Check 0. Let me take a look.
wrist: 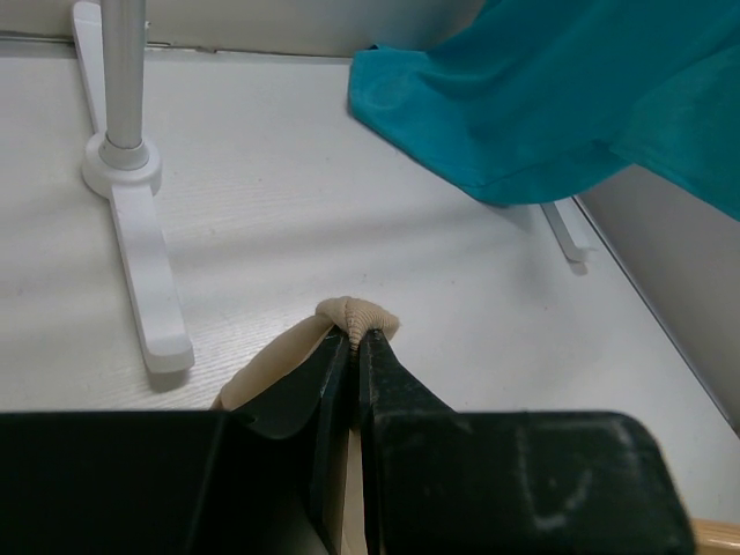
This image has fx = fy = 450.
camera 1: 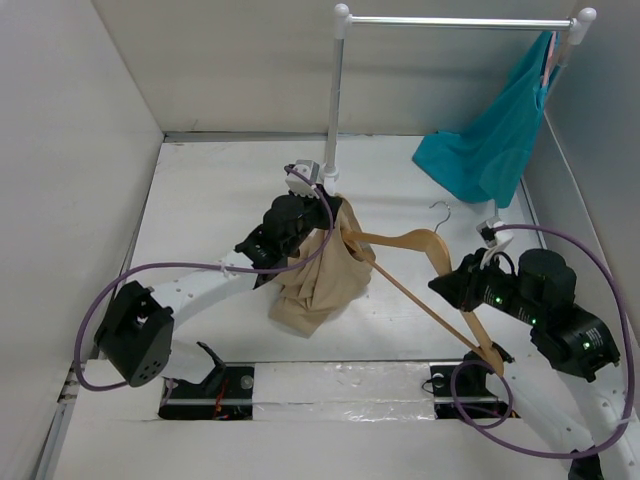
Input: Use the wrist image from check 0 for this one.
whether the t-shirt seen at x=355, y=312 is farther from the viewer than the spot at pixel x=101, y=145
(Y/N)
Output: N.
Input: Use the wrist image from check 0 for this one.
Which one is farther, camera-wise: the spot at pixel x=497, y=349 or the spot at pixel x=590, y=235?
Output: The spot at pixel x=590, y=235.
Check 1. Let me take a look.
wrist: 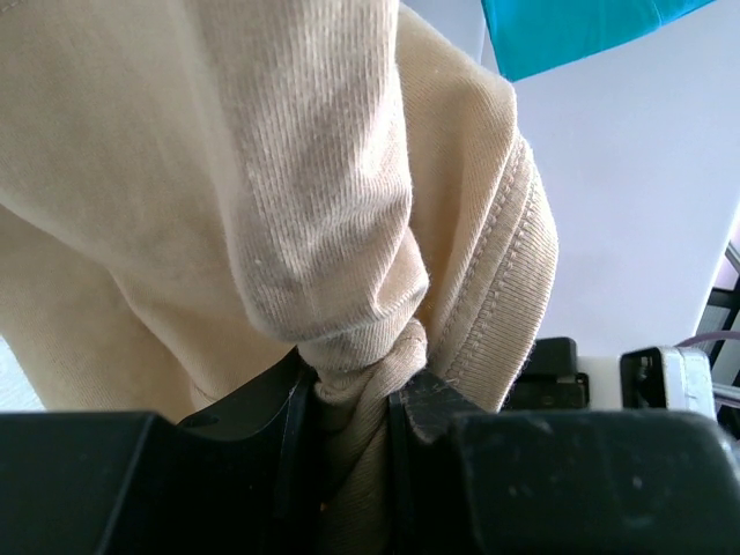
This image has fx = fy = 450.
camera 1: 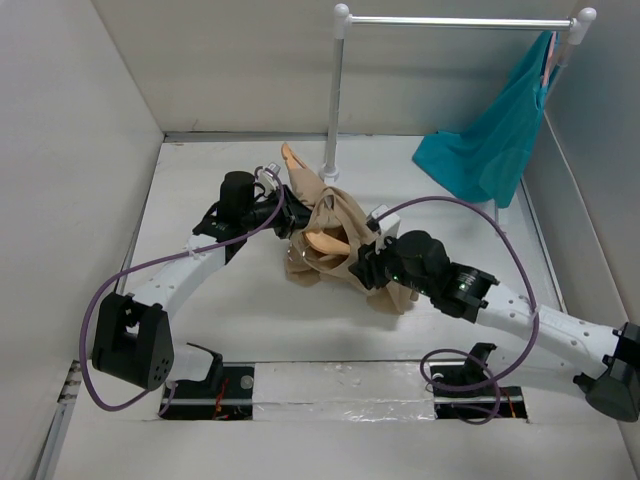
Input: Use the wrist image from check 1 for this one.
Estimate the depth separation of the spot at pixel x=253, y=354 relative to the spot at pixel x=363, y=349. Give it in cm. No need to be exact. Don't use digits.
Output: Six centimetres.
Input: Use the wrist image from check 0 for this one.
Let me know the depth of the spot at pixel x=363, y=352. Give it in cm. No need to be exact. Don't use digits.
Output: Twelve centimetres.
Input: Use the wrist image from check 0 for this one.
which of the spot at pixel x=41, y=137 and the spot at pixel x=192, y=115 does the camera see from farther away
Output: The spot at pixel x=192, y=115.
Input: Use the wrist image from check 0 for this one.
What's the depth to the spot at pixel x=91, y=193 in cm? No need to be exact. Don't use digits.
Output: Thirty-seven centimetres.
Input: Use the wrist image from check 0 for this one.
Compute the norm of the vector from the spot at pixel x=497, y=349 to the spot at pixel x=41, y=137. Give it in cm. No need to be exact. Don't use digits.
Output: Forty-six centimetres.
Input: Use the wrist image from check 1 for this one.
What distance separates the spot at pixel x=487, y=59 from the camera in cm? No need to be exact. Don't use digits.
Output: Sixty-six centimetres.
